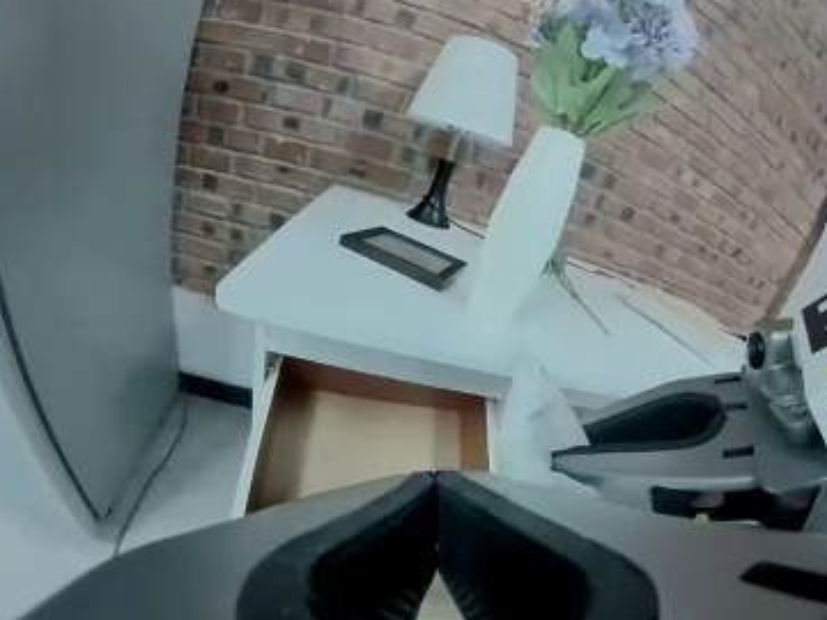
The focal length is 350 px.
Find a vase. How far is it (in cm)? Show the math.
Pixel: (529, 219)
Endpoints: (492, 216), (556, 241)
Apparent size = √((556 - 492)² + (241 - 216)²) = 69 px
Physical size ≈ 7.0 cm
Distance from the camera = focal length · physical size / apparent size = 350 · 7.0 / 69 = 35.5 cm
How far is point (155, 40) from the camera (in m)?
0.43
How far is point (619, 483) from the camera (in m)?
0.13
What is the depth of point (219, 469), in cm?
82.8
